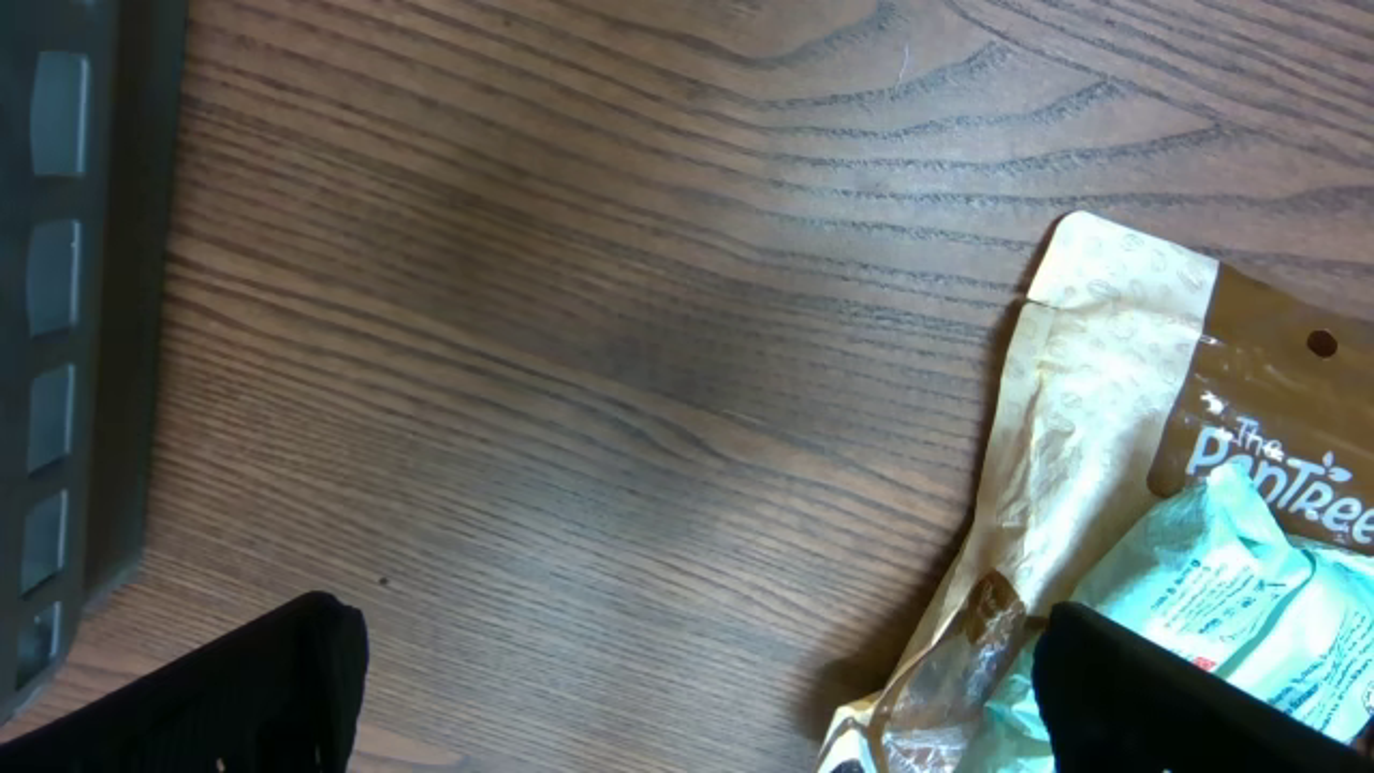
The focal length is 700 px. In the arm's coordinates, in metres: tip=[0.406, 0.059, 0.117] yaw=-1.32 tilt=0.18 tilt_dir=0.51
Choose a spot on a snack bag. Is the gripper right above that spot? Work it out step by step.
Snack bag: pixel (1181, 374)
Spot straight below the gripper: (705, 387)
Offset right in the image ≈ 0.131 m
Offset up in the image ≈ 0.012 m
Image right, in the arm's axes = (cos(yaw), sin(yaw)) = (cos(-1.32), sin(-1.32)) = (0.248, -0.969)
Image up, in the arm's axes = (-sin(yaw), cos(yaw)) = (0.969, 0.248)
Move = offset right * image right + offset up * image up = 0.131 * (0.248, -0.969) + 0.012 * (0.969, 0.248) = (0.044, -0.124) m
Goal = tip + move = (0.406, 0.059) + (0.044, -0.124) = (0.450, -0.065) m
Distance to move = sqrt(0.044^2 + (-0.124)^2) = 0.132 m
Lined up (within 0.02 m)? 0.132 >= 0.02, so no
